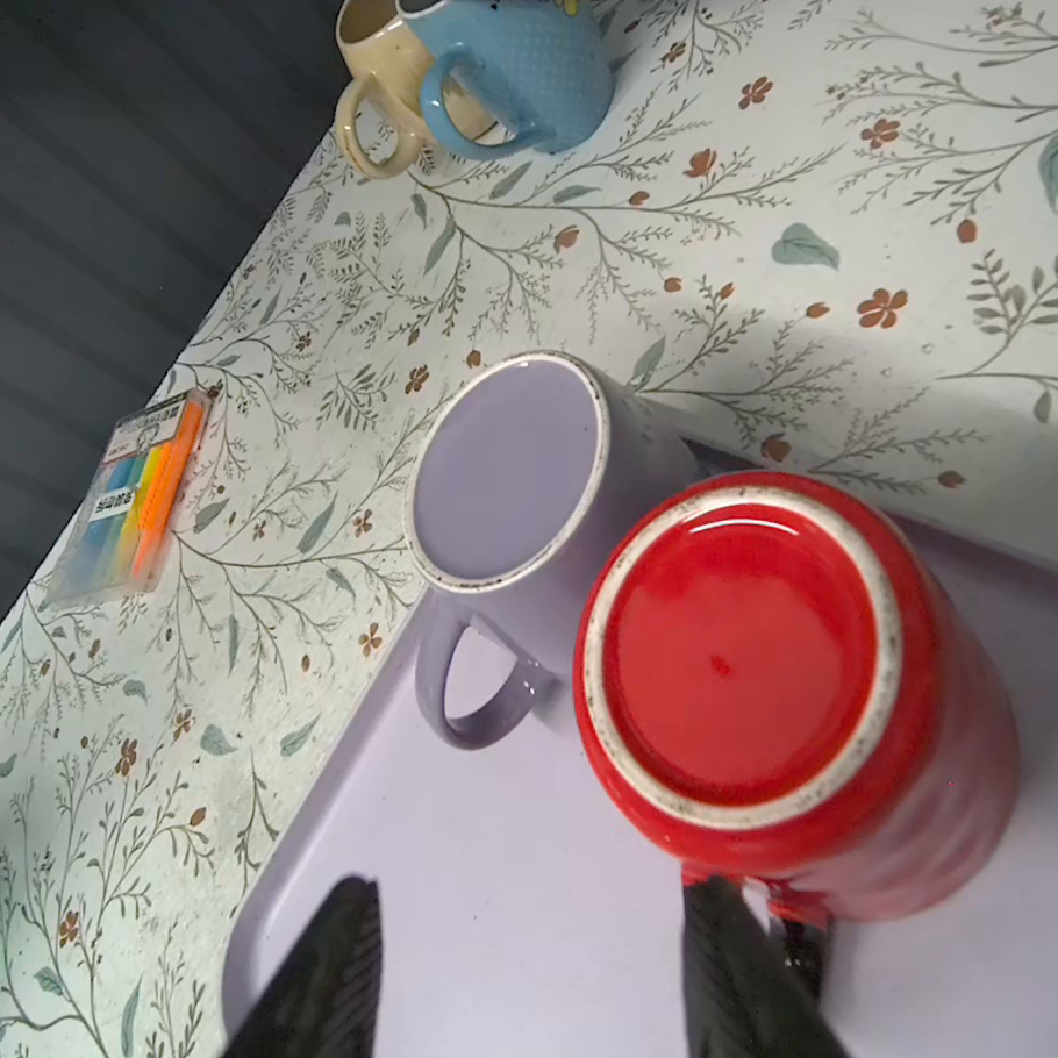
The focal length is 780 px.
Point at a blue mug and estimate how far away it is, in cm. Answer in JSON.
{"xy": [522, 49], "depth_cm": 37.4}
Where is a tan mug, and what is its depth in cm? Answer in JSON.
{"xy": [383, 55], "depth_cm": 43.2}
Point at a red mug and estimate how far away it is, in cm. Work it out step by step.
Pixel: (801, 746)
Edges: (630, 819), (949, 601)
Span in pixels = √((949 − 630)² + (819 − 601)²) = 386 px
True span ≈ 7.6 cm
Distance = focal length × true span / span in pixels = 780 × 7.6 / 386 = 15.4 cm
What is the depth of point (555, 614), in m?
0.218
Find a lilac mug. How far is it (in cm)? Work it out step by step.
Pixel: (545, 466)
Edges: (416, 684), (612, 381)
Span in pixels = √((612 − 416)² + (684 − 381)²) = 361 px
True span ≈ 10.6 cm
Distance = focal length × true span / span in pixels = 780 × 10.6 / 361 = 22.9 cm
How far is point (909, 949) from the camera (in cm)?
19.5
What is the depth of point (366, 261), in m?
0.511
